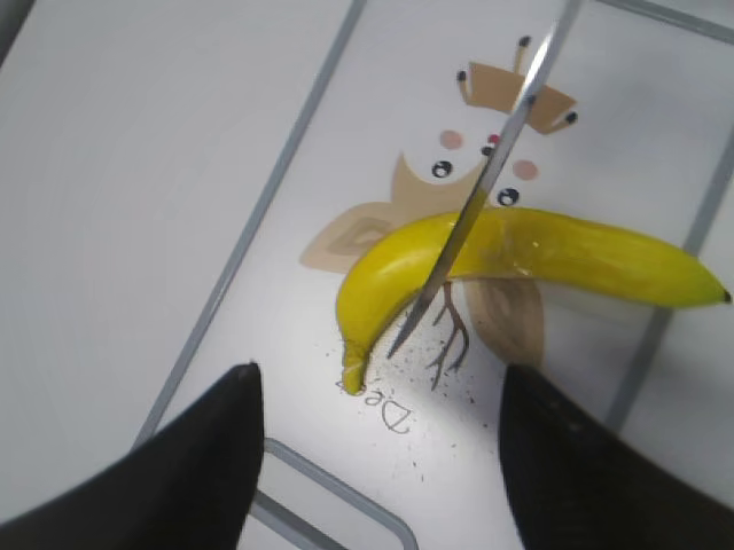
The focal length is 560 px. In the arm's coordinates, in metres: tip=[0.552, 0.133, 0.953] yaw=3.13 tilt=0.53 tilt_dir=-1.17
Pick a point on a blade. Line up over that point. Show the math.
Blade: at (544, 60)
Going straight down, the gripper lands at: (453, 363)
Offset right in the picture ~ 0.049 m
Offset up in the picture ~ 0.161 m
Picture right, in the arm's axes = (cos(yaw), sin(yaw)) = (cos(3.13), sin(3.13)) = (-1.000, 0.012)
Picture up, in the arm's axes = (-sin(yaw), cos(yaw)) = (-0.012, -1.000)
Move = offset right * picture right + offset up * picture up = 0.049 * (-1.000, 0.012) + 0.161 * (-0.012, -1.000) = (-0.051, -0.160) m
Goal = tip + move = (0.552, 0.133) + (-0.051, -0.160) = (0.501, -0.027) m
Length of the move = sqrt((-0.051)**2 + (-0.160)**2) = 0.168 m
Already lined up (within 0.02 m)? 0.168 >= 0.02, so no
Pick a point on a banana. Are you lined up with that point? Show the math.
Banana: at (513, 243)
Going straight down, the gripper lands at: (453, 363)
Offset right in the picture ~ 0.031 m
Offset up in the picture ~ 0.058 m
Picture right, in the arm's axes = (cos(yaw), sin(yaw)) = (cos(3.13), sin(3.13)) = (-1.000, 0.012)
Picture up, in the arm's axes = (-sin(yaw), cos(yaw)) = (-0.012, -1.000)
Move = offset right * picture right + offset up * picture up = 0.031 * (-1.000, 0.012) + 0.058 * (-0.012, -1.000) = (-0.032, -0.058) m
Goal = tip + move = (0.552, 0.133) + (-0.032, -0.058) = (0.520, 0.075) m
Length of the move = sqrt((-0.032)**2 + (-0.058)**2) = 0.066 m
Lined up (within 0.02 m)? 0.066 >= 0.02, so no
